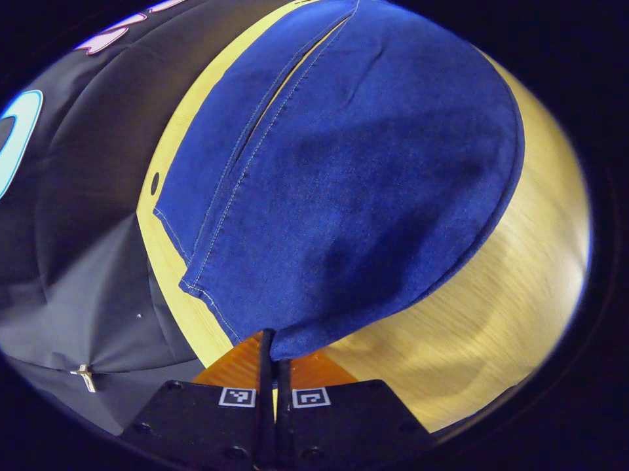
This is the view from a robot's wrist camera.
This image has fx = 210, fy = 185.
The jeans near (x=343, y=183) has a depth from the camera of 108 mm.
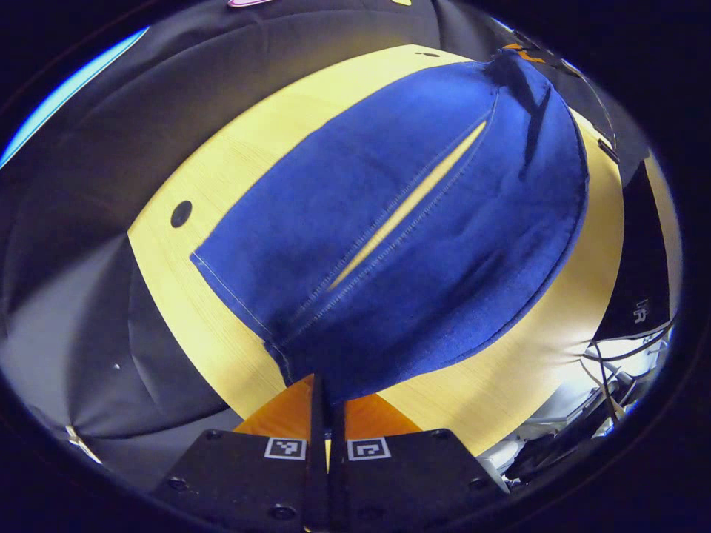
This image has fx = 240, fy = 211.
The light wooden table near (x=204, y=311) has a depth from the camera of 254 mm.
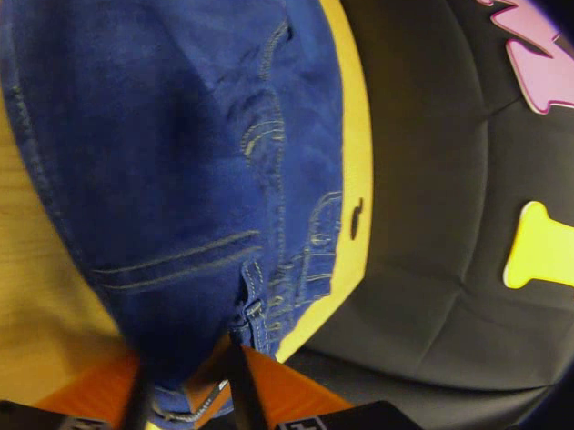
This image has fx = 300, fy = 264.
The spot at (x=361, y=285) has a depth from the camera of 609 mm.
